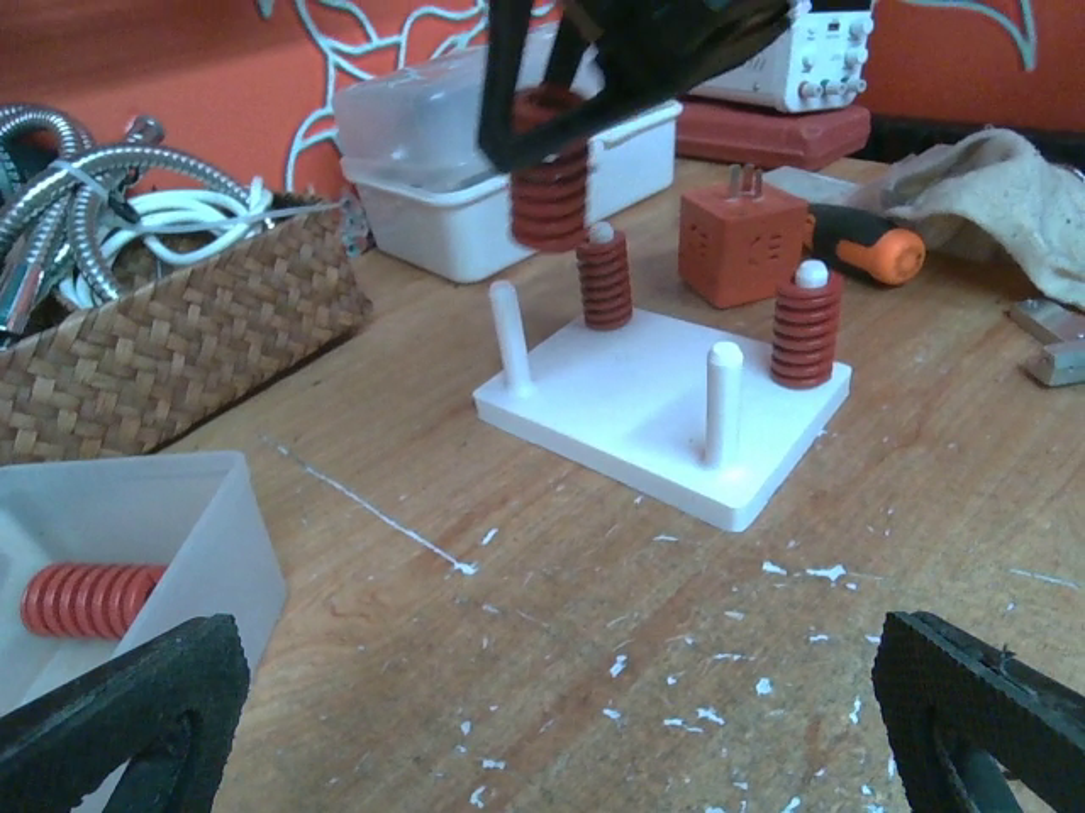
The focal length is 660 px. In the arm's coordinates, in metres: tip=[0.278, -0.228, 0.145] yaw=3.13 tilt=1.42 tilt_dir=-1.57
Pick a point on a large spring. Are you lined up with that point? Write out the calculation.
Large spring: at (70, 600)
Spot straight below the gripper: below the picture
Offset right in the picture ≈ -0.203 m
Offset up in the picture ≈ 0.108 m
Picture right, in the arm's axes = (cos(yaw), sin(yaw)) = (cos(3.13), sin(3.13)) = (-1.000, 0.012)
Picture up, in the arm's axes = (-sin(yaw), cos(yaw)) = (-0.012, -1.000)
Move = offset right × picture right + offset up × picture up = -0.203 × (-1.000, 0.012) + 0.108 × (-0.012, -1.000) = (0.202, -0.110) m
Goal = tip + move = (0.278, -0.228) + (0.202, -0.110) = (0.480, -0.338) m
Length of the move = √(0.202² + (-0.110)²) = 0.230 m
Lined up (within 0.02 m)? 0.230 ≥ 0.02, so no
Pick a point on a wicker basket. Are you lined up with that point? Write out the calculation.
Wicker basket: at (119, 380)
Spot straight below the gripper: below the picture
Offset right in the picture ≈ -0.238 m
Offset up in the picture ≈ 0.230 m
Picture right, in the arm's axes = (cos(yaw), sin(yaw)) = (cos(3.13), sin(3.13)) = (-1.000, 0.012)
Picture up, in the arm's axes = (-sin(yaw), cos(yaw)) = (-0.012, -1.000)
Move = offset right × picture right + offset up × picture up = -0.238 × (-1.000, 0.012) + 0.230 × (-0.012, -1.000) = (0.235, -0.233) m
Goal = tip + move = (0.278, -0.228) + (0.235, -0.233) = (0.513, -0.461) m
Length of the move = √(0.235² + (-0.233)²) = 0.331 m
Lined up (within 0.02 m)? 0.331 ≥ 0.02, so no
